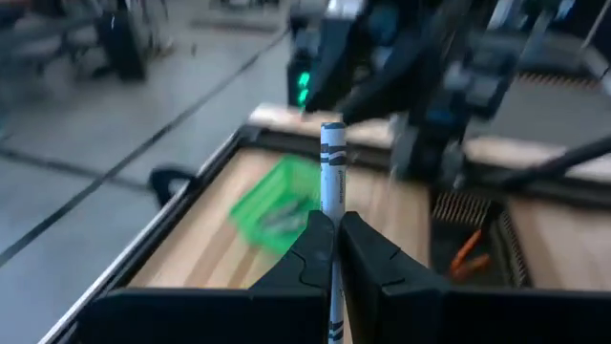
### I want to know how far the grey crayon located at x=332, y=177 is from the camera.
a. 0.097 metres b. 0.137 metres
a

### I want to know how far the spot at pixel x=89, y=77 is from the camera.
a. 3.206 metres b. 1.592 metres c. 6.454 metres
a

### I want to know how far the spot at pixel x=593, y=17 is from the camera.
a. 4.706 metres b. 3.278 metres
b

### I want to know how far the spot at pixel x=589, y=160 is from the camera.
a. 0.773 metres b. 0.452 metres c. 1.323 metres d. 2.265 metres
b

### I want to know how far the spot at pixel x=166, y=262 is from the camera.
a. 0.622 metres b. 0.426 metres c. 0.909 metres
b

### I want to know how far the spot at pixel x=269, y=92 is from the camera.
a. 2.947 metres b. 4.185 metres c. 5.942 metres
a

